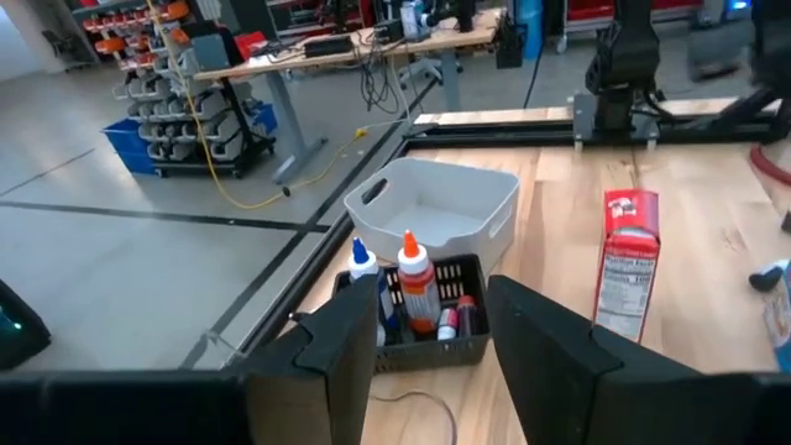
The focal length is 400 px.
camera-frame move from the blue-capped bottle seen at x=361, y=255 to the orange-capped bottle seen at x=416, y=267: 2.0 inches right, 0.4 inches down and 0.2 inches back
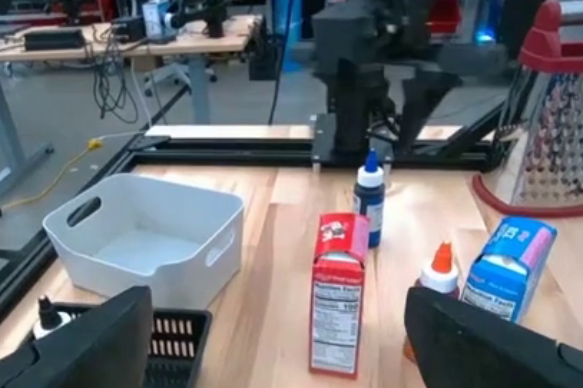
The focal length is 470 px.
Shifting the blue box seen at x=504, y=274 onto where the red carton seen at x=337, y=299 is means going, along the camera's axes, 4.3 inches left, 0.9 inches down and 1.3 inches forward.
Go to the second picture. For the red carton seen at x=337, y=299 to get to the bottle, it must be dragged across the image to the right.
